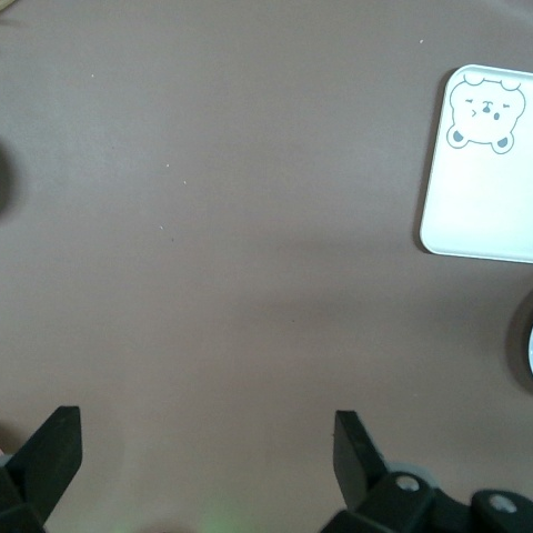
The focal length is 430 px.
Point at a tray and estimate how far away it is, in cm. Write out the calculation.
Position in the image: (506, 189)
Endpoints: (502, 259), (520, 72)
Apparent size = sqrt((520 - 502)^2 + (259 - 72)^2) = 188 px
Real size ≈ 26.9 cm
Distance from the camera = focal length * real size / apparent size = 430 * 26.9 / 188 = 61.5 cm
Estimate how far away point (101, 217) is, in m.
0.595
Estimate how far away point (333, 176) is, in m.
0.614
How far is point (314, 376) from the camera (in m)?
0.668
